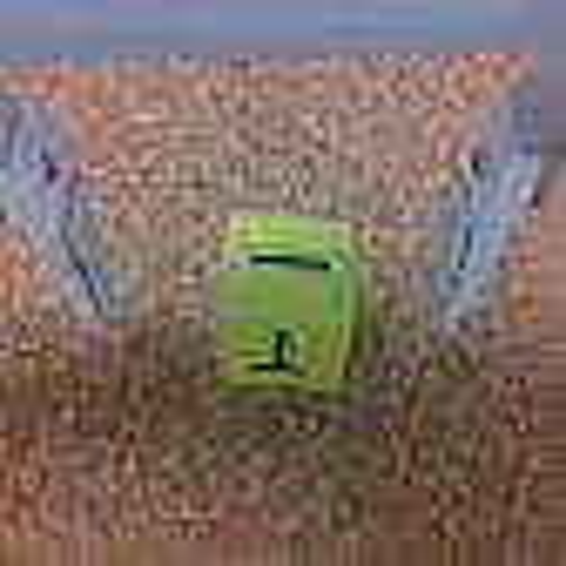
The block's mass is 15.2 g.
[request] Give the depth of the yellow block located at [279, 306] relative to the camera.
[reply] About 6.8 inches
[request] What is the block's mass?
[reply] The block's mass is 15.2 g.
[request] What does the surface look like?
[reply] It is a speckled, tan-brown surface that resembles cork.
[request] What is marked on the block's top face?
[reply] The top face has a single short black line.
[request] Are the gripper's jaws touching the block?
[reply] No, there is a gap between the block and each jaw.
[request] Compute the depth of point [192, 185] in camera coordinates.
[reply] About 9.7 inches
